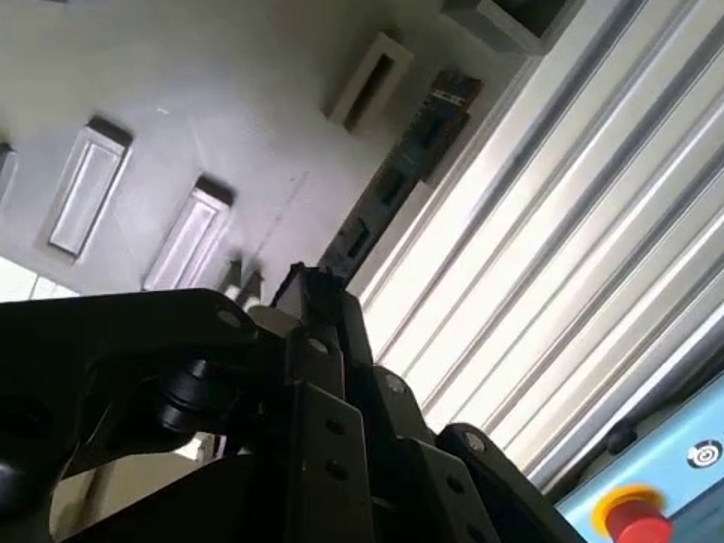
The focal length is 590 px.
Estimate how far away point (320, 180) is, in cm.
24.9
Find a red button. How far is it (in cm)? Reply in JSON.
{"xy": [639, 530], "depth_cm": 29.6}
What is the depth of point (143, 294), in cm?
10.2
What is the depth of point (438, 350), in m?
0.30
